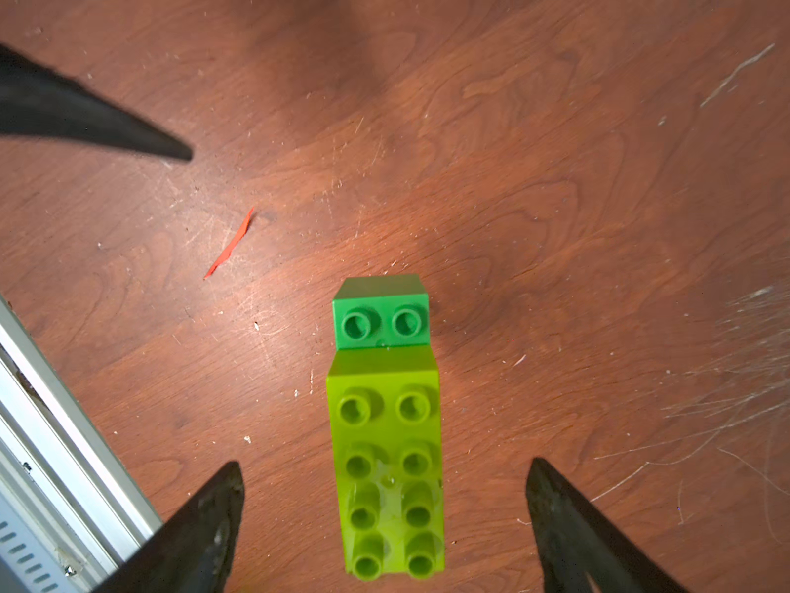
(1) Is it a move to the right to line the TCP up with the aluminium rail?
Solution: no
(2) How far away is the lime brick located at (385, 478) from the hand's fingertips? Use cm.
Solution: 0.6
(3) Is the separation between the dark green brick located at (381, 319) and the tool tip below 10 cm?
Solution: yes
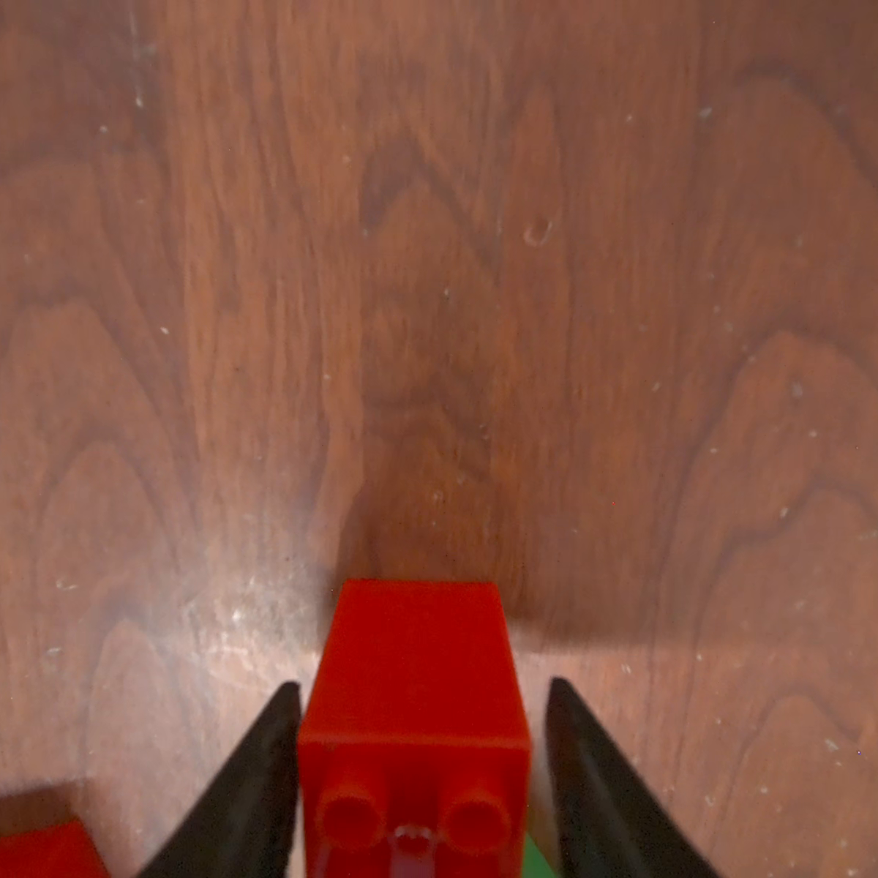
(4) How far away is the red brick located at (413, 629) from the hand's fingertips? Use cm.
Solution: 1.8
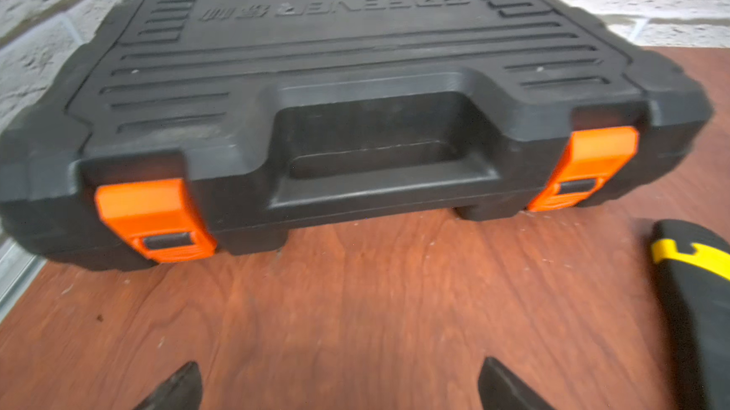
(5) How far away is the black tool case located at (339, 80) from the hand's fingertips? Use cm.
Solution: 12.9
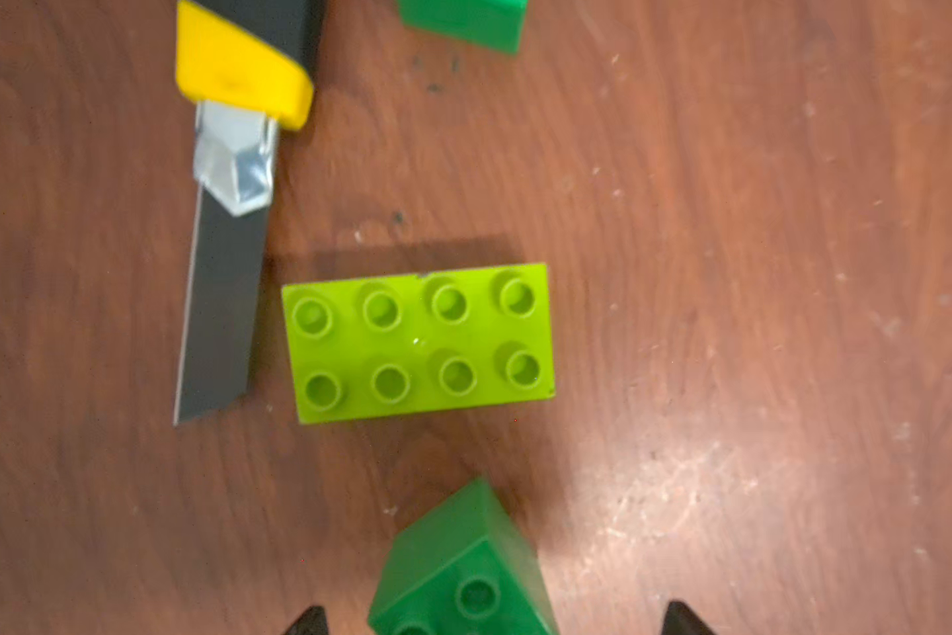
(6) How far away is the lime oblong brick located at (421, 344) from the hand's fingertips? Use cm.
Solution: 5.9
